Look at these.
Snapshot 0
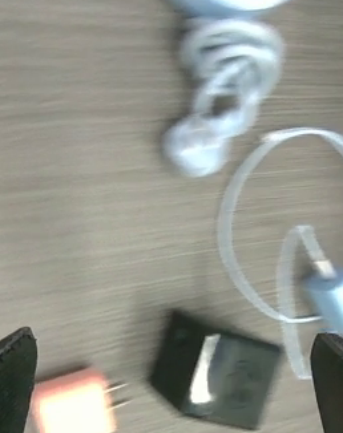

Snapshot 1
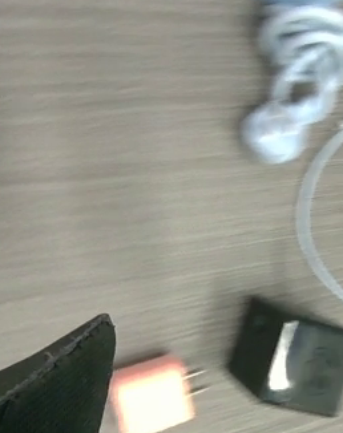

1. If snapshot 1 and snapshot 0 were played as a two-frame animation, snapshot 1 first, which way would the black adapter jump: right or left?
left
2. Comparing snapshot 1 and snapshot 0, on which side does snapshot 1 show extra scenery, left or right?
left
